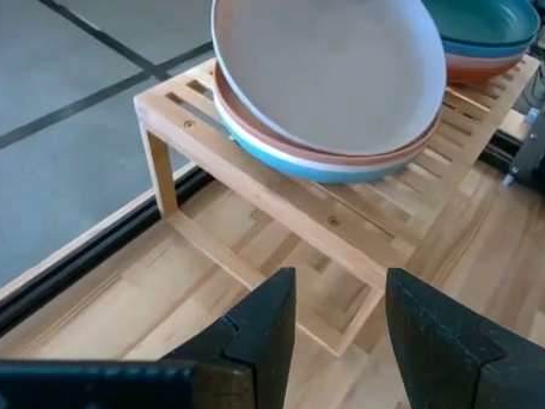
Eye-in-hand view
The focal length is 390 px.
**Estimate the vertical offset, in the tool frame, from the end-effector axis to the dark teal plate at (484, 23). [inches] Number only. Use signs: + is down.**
-4.4

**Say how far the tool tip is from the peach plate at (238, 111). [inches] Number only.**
7.8

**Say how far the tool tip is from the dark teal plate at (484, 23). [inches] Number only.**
16.9

